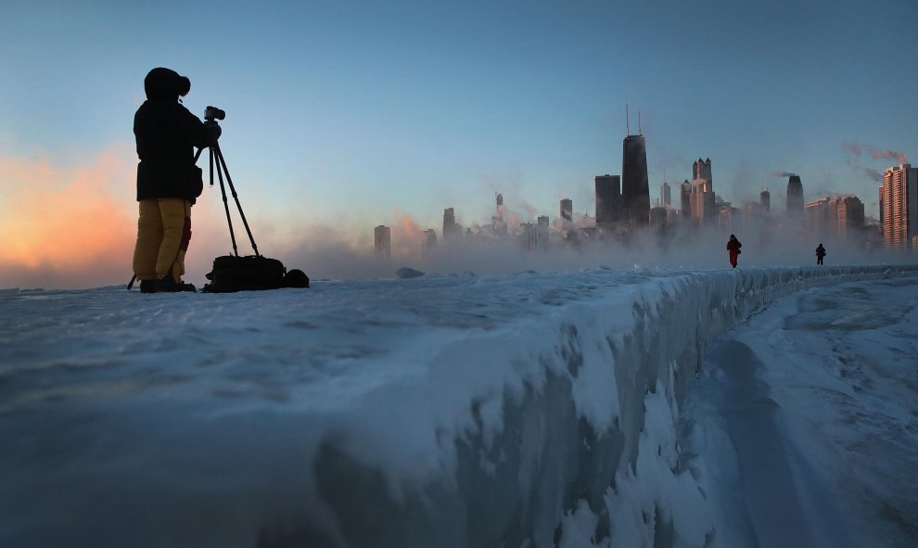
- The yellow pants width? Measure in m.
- 0.42 m
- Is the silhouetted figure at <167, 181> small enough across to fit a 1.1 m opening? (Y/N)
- Y
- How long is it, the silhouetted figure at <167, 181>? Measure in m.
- 1.80 m
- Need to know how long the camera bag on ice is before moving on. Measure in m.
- 0.77 m
